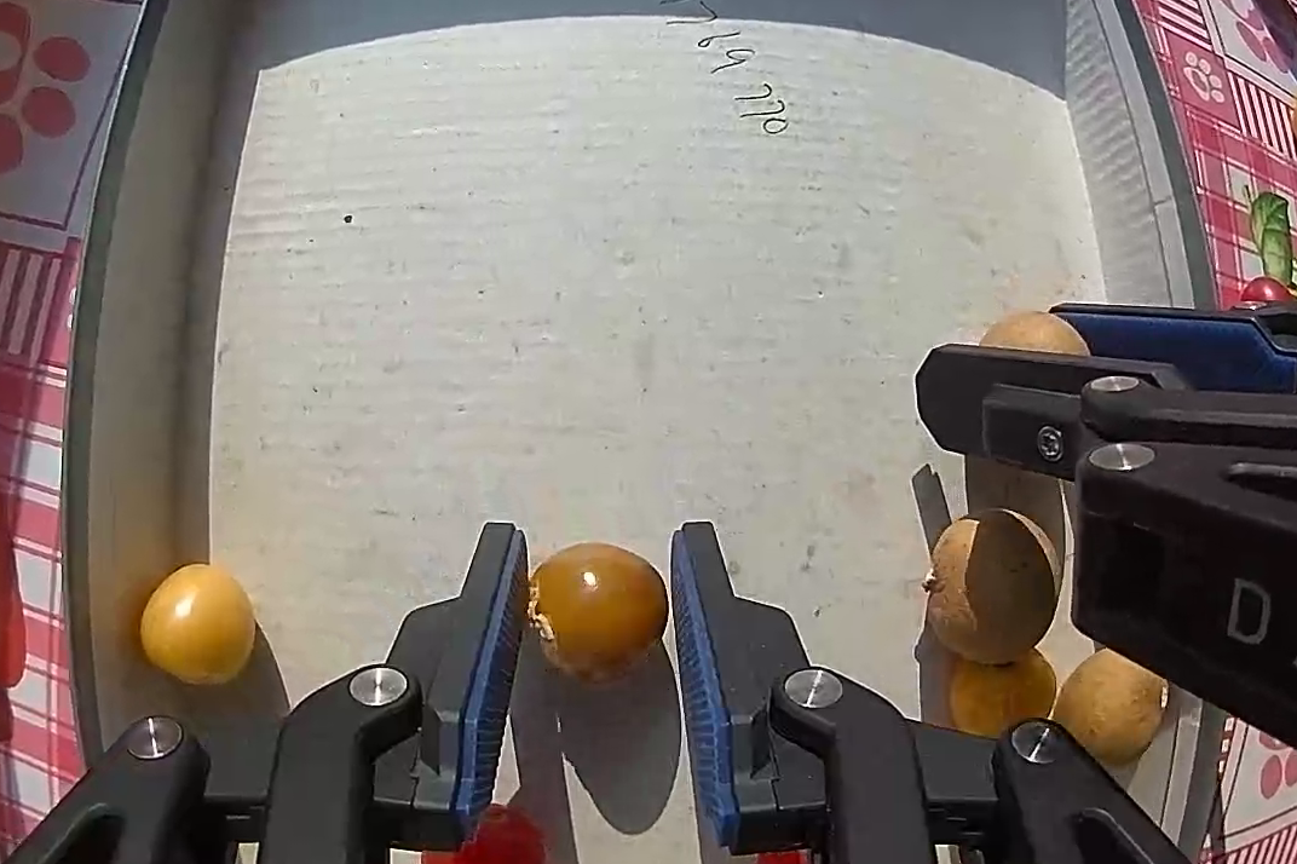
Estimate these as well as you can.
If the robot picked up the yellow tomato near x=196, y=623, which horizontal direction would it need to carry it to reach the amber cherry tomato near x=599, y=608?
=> right
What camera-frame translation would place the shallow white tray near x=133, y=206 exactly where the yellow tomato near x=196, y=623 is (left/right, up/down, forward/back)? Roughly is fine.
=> 2 cm to the right, then 7 cm down, then 1 cm back
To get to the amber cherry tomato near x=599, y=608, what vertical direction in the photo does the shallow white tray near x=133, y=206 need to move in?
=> down
